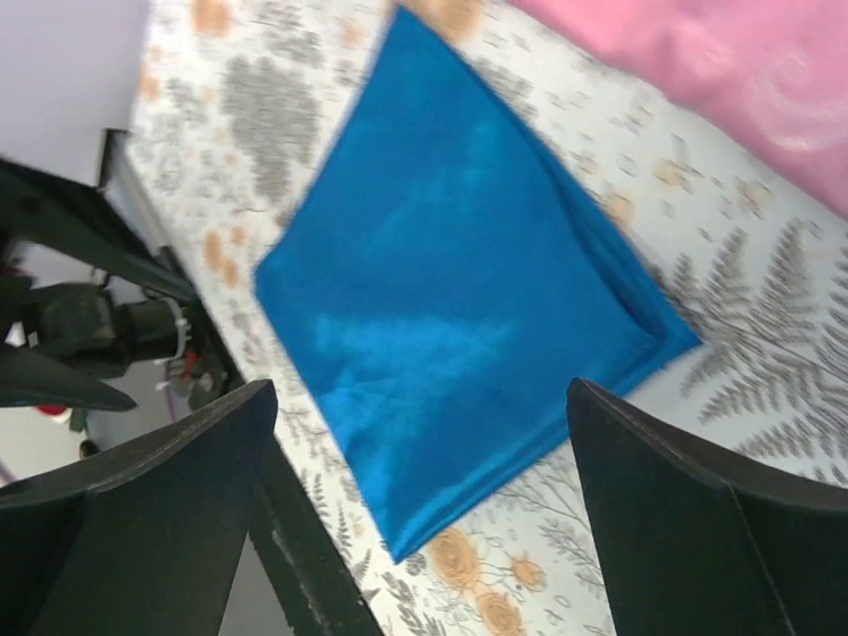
Q1. What is the remaining forward travel for the fingers to reach the blue cloth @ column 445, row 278 in centimetres?
A1. 12.6

Q2. My fingers vs the blue cloth: how far apart, left to right in centimetres?
A2. 1.3 right

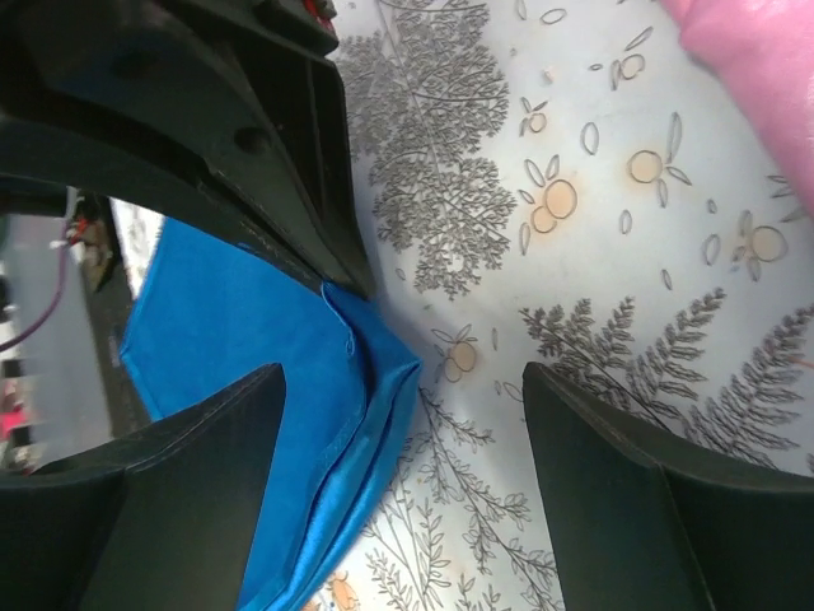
Q3. What is the remaining forward travel for the fingers to reach the blue cloth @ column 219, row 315 in centimetres?
A3. 9.8

Q4. My fingers vs the blue cloth: how far apart, left to right in centimetres?
A4. 10.6 left

